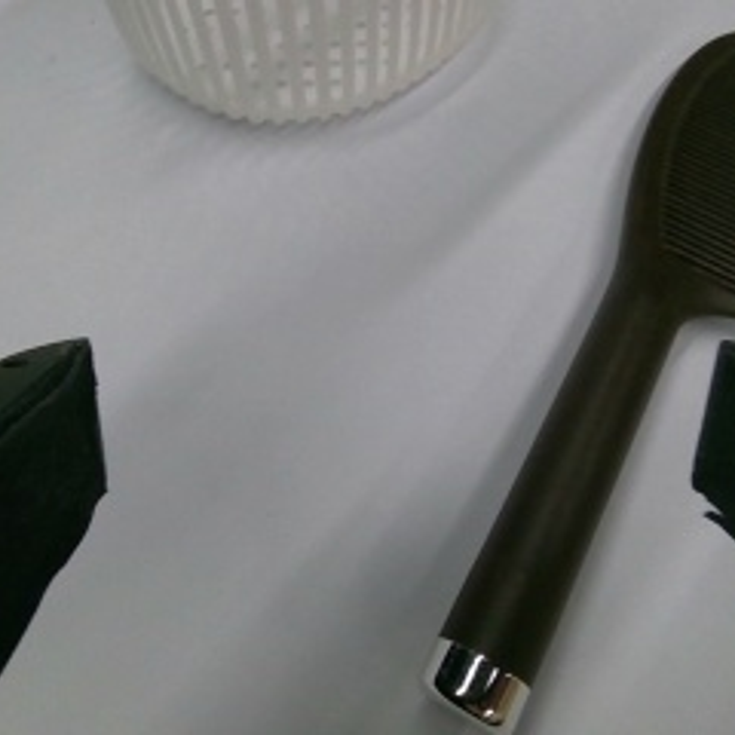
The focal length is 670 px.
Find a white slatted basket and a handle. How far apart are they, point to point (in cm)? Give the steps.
White slatted basket: pixel (267, 59), depth ≈ 16.9 cm
Handle: pixel (497, 629), depth ≈ 12.1 cm
Gap in the image plane ≈ 13.5 cm
Depth gap = 16.9 − 12.1 = 4.8 cm
Straight-line distance = √(gap in the image plane² + depth gap²) = √(13.5² + 4.8²) = 14.3 cm
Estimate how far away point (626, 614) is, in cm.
13.8
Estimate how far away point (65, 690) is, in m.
0.133
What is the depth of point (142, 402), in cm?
16.0
